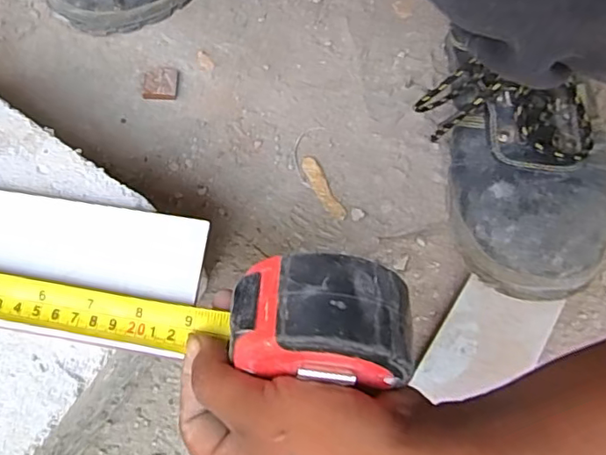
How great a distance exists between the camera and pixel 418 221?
0.450 metres

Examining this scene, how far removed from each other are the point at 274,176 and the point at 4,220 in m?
0.217

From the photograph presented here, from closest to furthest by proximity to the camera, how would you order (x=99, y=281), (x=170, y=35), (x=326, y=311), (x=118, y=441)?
1. (x=326, y=311)
2. (x=99, y=281)
3. (x=118, y=441)
4. (x=170, y=35)

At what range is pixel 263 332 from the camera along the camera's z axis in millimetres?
217

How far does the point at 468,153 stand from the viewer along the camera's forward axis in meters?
0.421

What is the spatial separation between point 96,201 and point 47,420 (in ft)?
0.378

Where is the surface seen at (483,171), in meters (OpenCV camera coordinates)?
(0.123, -0.040, 0.407)

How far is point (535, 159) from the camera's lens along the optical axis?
400mm

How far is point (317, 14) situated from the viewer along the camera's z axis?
0.519m

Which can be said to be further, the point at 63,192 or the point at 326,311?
the point at 63,192

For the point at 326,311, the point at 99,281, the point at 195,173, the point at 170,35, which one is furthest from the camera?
the point at 170,35

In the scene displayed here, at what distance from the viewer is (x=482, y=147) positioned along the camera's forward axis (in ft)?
1.359

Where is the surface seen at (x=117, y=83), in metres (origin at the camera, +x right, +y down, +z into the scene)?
(-0.165, -0.127, 0.467)

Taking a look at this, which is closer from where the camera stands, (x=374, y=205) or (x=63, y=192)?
(x=63, y=192)

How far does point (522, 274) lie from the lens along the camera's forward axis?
1.257 ft

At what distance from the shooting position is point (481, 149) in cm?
41.4

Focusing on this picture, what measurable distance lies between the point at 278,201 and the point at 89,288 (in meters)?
0.196

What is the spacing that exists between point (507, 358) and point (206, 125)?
280 millimetres

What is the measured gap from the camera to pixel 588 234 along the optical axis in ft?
1.254

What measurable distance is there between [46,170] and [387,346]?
0.708 ft

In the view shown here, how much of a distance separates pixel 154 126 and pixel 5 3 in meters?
0.207

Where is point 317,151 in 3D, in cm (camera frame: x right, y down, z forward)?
(1.0, -6.3, 46.1)

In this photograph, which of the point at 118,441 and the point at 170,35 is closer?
the point at 118,441
